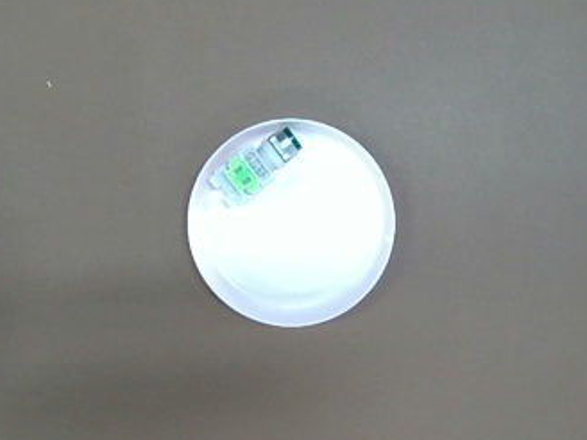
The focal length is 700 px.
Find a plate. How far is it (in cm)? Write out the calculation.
Position in the image: (296, 254)
Edge pixels: (291, 118), (291, 326)
Span in pixels = 326 - 118 = 208 px
Real span ≈ 18.3 cm
Depth = focal length × real span / span in pixels = 700 × 18.3 / 208 = 61.6 cm
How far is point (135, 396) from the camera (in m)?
0.655
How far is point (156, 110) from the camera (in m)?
0.620
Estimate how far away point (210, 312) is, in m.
0.643
